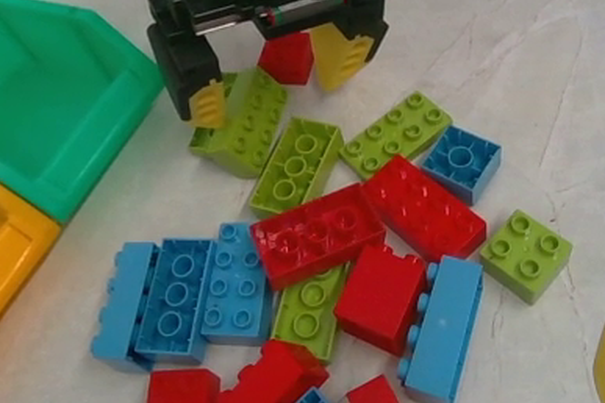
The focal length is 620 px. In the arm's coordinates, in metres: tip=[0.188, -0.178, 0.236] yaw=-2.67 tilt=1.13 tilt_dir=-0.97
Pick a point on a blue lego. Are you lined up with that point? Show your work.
Blue lego: pixel (430, 369)
Where the gripper would land if it went straight down: below the picture
Error right in the picture ≈ 0.012 m
Error up in the picture ≈ 0.048 m
Picture right, in the arm's axes = (cos(yaw), sin(yaw)) = (cos(-2.67), sin(-2.67)) = (-0.891, -0.454)
Picture up, in the arm's axes = (-sin(yaw), cos(yaw)) = (0.454, -0.891)
Move = error right × picture right + error up × picture up = 0.012 × (-0.891, -0.454) + 0.048 × (0.454, -0.891) = (0.011, -0.048) m
Target = tip + move = (0.188, -0.178) + (0.011, -0.048) = (0.199, -0.226) m
Length of the move = √(0.011² + (-0.048)²) = 0.049 m
Lined up (within 0.02 m)? 0.049 ≥ 0.02, so no
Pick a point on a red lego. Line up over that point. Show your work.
Red lego: pixel (416, 208)
Where the gripper would land if it went straight down: below the picture
Error right in the picture ≈ 0.016 m
Error up in the picture ≈ 0.132 m
Picture right, in the arm's axes = (cos(yaw), sin(yaw)) = (cos(-2.67), sin(-2.67)) = (-0.891, -0.454)
Picture up, in the arm's axes = (-sin(yaw), cos(yaw)) = (0.454, -0.891)
Move = error right × picture right + error up × picture up = 0.016 × (-0.891, -0.454) + 0.132 × (0.454, -0.891) = (0.046, -0.125) m
Target = tip + move = (0.188, -0.178) + (0.046, -0.125) = (0.234, -0.303) m
Length of the move = √(0.046² + (-0.125)²) = 0.133 m
Lined up already (within 0.02 m)? 0.133 ≥ 0.02, so no
